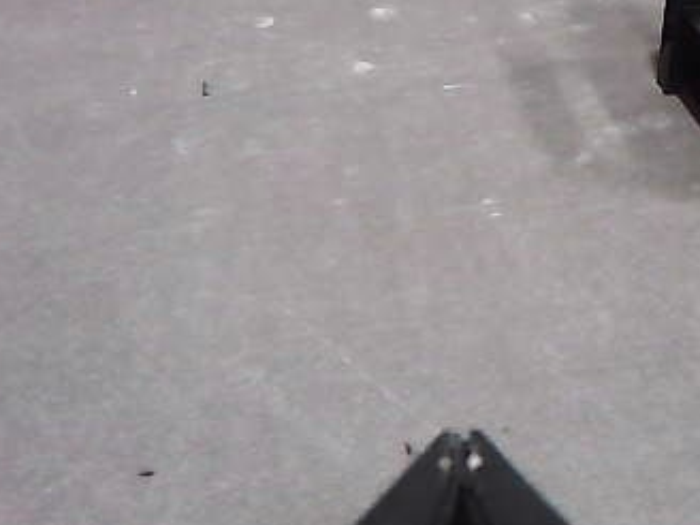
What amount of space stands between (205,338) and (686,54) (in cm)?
25.1

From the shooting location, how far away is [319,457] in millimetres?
273

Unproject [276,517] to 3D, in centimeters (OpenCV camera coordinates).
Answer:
(-1.9, 6.7, 25.7)

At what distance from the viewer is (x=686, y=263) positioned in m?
0.33

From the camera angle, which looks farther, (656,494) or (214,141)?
(214,141)

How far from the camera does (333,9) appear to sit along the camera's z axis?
54.7 cm

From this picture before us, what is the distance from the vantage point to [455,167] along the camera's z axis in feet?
1.30

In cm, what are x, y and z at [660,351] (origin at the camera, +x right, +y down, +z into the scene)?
(9.7, 2.8, 29.4)

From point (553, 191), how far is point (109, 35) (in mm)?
276

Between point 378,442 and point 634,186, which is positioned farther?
point 634,186

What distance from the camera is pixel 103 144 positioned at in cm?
43.3

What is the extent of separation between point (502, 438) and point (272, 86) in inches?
9.98

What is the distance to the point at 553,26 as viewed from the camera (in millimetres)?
507

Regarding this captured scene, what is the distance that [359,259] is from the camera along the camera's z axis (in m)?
0.35

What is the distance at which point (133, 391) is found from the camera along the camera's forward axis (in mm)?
302

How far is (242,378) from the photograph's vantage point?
0.30 metres

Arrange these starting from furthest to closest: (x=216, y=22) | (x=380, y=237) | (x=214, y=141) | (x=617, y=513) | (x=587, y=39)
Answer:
(x=216, y=22) → (x=587, y=39) → (x=214, y=141) → (x=380, y=237) → (x=617, y=513)

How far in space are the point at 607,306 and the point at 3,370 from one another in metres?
0.19

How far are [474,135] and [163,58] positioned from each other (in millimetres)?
179

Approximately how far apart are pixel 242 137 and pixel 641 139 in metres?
0.17

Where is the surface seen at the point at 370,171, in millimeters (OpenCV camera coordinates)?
(8, -37, 398)

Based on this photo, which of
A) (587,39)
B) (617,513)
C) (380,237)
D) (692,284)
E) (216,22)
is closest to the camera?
(617,513)

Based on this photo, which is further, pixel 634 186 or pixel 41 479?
pixel 634 186
